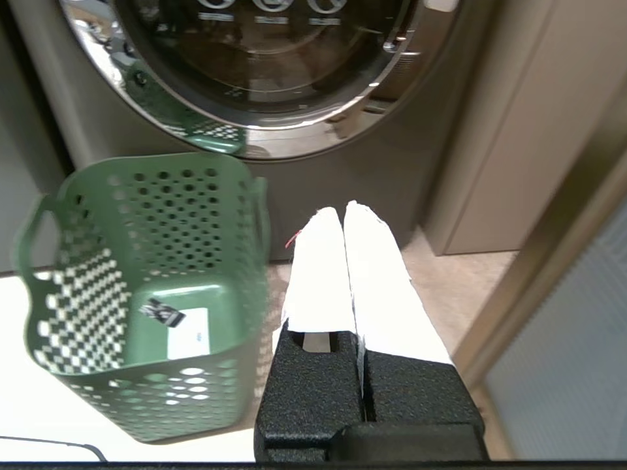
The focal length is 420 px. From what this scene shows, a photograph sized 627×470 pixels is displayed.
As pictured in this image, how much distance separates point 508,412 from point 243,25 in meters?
0.662

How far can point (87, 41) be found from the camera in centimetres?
55.3

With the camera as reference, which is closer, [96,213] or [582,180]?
[582,180]

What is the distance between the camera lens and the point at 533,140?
77.4 cm

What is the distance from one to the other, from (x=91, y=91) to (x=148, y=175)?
5.95 inches

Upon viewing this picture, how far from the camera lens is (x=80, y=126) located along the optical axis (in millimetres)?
653

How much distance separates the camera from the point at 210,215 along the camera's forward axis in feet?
2.574

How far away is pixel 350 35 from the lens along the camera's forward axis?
0.608 meters

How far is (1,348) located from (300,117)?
0.679 meters

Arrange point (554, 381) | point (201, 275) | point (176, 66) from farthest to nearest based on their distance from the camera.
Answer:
point (201, 275) > point (176, 66) > point (554, 381)

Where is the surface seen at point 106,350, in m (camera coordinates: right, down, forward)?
(-0.338, 0.190, 0.683)

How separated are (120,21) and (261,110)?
224 mm

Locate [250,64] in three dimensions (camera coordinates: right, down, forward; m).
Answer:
(-0.092, -0.248, 0.614)

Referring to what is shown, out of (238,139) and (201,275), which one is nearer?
(238,139)

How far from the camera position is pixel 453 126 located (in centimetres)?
82.5

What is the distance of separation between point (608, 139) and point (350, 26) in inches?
14.41

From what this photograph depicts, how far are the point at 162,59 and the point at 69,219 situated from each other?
270 mm

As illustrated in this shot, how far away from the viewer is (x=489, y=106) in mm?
736

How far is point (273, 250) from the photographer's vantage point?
906 millimetres

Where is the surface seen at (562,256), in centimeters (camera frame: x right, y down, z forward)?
(28.1, 2.4, 47.8)

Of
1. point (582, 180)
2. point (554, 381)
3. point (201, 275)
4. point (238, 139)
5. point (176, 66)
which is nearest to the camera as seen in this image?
point (582, 180)

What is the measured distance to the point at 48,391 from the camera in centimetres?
70.8

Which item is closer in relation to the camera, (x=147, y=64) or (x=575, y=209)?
(x=575, y=209)
